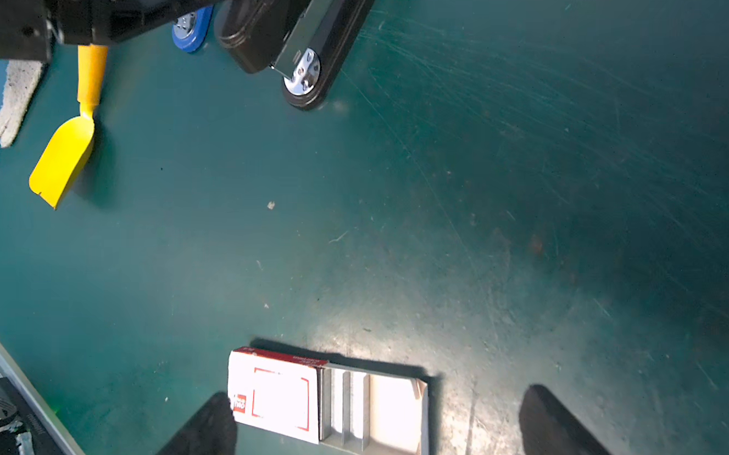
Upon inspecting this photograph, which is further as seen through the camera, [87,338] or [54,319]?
[54,319]

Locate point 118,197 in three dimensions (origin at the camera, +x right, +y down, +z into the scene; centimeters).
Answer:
(-22.9, -2.8, 34.8)

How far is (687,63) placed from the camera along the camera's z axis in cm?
14.4

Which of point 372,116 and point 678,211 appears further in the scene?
point 372,116

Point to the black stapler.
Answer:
(313, 10)

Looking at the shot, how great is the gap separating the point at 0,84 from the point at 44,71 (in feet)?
0.498

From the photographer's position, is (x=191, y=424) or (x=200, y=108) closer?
(x=191, y=424)

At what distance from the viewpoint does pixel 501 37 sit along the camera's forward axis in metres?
0.180

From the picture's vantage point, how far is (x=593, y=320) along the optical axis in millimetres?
160

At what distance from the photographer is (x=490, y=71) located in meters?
0.183

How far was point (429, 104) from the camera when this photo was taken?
0.198 m

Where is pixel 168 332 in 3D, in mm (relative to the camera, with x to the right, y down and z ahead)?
(-156, 77, 303)

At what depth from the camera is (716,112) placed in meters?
0.140

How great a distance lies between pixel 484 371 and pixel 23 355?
503mm

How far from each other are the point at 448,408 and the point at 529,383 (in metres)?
0.042

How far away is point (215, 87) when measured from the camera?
288 millimetres

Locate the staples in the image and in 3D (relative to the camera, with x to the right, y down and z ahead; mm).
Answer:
[341,408], at (-12, 94, 215)

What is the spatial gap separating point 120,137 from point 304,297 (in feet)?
0.844

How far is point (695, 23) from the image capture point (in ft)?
0.468
